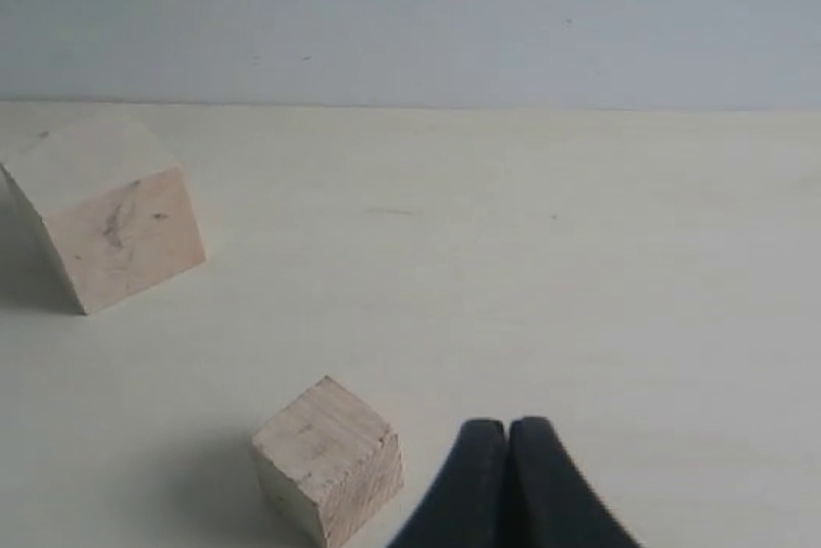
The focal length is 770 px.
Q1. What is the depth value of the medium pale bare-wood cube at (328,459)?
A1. Around 348 mm.

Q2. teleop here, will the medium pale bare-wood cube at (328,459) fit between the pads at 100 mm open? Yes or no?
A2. Yes.

